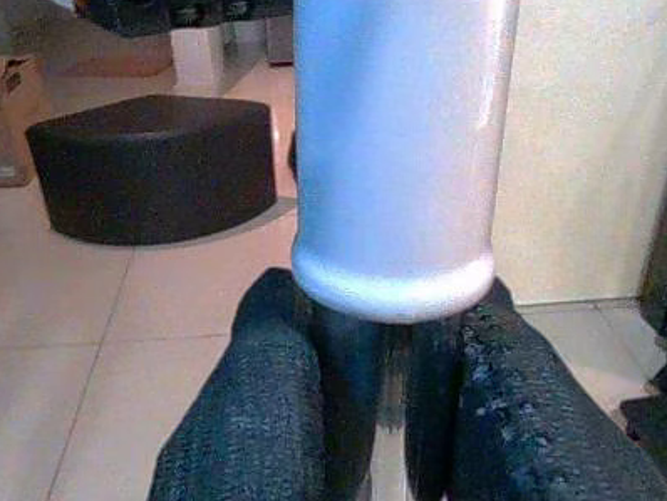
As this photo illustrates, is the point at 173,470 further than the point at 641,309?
No

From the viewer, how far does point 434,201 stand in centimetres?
6.8

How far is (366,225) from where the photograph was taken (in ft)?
0.228

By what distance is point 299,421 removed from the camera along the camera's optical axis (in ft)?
0.213

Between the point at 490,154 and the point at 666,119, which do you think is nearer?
the point at 490,154

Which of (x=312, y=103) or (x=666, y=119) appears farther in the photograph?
(x=666, y=119)

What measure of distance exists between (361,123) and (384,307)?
0.76 inches

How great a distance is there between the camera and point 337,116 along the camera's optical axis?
6.7 cm

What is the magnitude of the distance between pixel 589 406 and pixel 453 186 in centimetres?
2.8

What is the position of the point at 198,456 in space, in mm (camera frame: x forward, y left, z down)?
(61, 12, 19)

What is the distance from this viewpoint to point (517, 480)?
62 mm

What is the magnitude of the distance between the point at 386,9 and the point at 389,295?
28 millimetres

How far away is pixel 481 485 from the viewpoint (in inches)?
2.74

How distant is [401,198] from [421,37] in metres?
0.016

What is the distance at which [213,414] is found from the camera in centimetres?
6.5

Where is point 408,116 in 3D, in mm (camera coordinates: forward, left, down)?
(65, -7, -13)

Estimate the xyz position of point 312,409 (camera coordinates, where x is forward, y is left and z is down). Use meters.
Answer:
(0.068, 0.002, 0.016)

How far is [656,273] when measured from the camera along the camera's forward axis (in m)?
1.286

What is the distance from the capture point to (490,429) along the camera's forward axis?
7.0 cm
